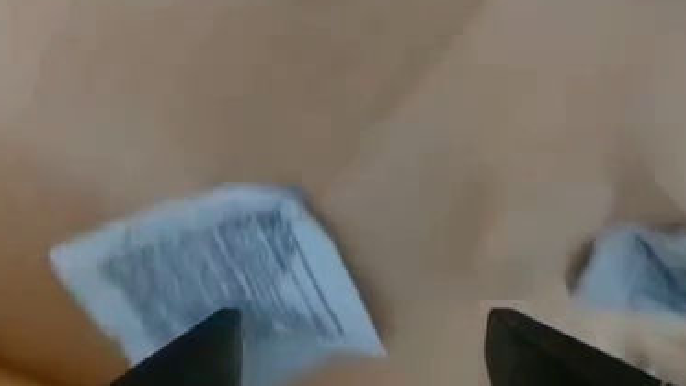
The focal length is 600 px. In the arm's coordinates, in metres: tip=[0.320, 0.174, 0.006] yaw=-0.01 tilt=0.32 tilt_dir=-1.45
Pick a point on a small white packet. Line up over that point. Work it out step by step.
Small white packet: at (225, 249)
Going straight down, the gripper lands at: (359, 311)
Gap right in the image: about -0.024 m
Gap up in the image: about 0.016 m
Image right, in the arm's axes = (cos(yaw), sin(yaw)) = (cos(-0.01), sin(-0.01)) = (1.000, -0.010)
Image up, in the arm's axes = (-sin(yaw), cos(yaw)) = (0.010, 1.000)
Move = gap right * image right + gap up * image up = -0.024 * (1.000, -0.010) + 0.016 * (0.010, 1.000) = (-0.024, 0.016) m
New position = tip + move = (0.320, 0.174) + (-0.024, 0.016) = (0.296, 0.190) m
Distance to move = sqrt((-0.024)^2 + 0.016^2) = 0.029 m
Lined up before the move (within 0.02 m)? 0.029 >= 0.02, so no
